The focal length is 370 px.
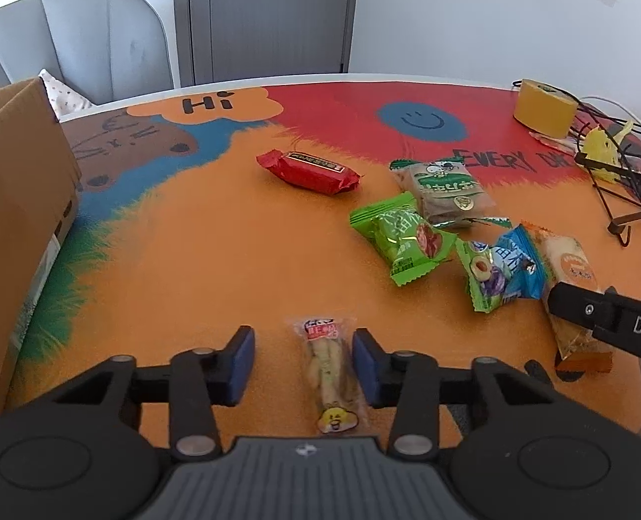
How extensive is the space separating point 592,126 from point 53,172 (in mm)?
638

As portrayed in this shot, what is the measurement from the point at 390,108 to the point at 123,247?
28.5 cm

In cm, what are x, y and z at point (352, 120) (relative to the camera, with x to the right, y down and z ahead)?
(3.0, -12.8, 32.2)

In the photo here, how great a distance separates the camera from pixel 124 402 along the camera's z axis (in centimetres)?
7.2

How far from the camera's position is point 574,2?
51.5cm

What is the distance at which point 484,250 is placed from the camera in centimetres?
19.0

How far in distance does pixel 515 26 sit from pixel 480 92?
1.786 feet

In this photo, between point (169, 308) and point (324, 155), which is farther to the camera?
point (324, 155)

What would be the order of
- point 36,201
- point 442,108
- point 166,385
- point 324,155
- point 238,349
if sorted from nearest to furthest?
point 166,385 → point 238,349 → point 36,201 → point 324,155 → point 442,108

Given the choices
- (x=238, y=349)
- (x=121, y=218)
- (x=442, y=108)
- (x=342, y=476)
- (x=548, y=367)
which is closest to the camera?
(x=342, y=476)

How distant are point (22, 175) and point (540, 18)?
3.255 ft

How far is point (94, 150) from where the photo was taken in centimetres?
26.4

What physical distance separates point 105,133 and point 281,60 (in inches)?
62.04

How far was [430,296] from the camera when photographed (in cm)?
18.9

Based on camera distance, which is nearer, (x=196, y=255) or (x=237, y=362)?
(x=237, y=362)

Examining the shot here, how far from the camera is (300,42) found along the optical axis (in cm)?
156.9

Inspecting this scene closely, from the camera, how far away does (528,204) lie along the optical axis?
10.19 inches

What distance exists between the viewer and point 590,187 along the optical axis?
296mm

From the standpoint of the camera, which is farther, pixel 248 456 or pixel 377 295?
pixel 377 295

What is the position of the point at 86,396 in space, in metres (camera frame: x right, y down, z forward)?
(-0.059, 0.035, 0.076)

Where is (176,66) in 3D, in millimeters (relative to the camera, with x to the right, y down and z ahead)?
(-661, -895, 1457)

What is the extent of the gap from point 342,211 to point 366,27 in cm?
160.2

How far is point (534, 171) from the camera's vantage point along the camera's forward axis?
297 mm
